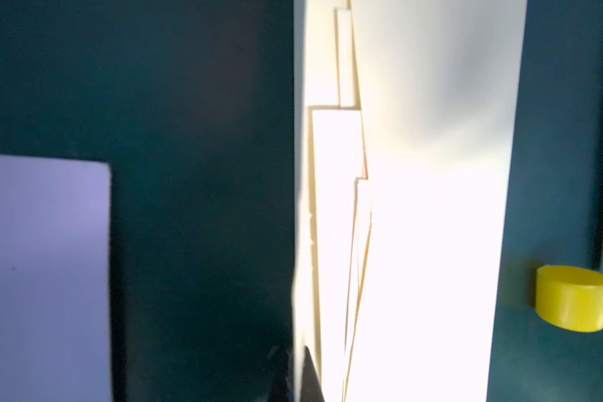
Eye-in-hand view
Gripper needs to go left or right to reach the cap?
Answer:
right
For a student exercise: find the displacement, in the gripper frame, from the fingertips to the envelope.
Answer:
right by 5.7 cm, up by 2.7 cm and forward by 2.9 cm
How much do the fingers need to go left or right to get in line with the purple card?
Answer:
left by 7.8 cm
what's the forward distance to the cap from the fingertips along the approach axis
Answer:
2.8 cm
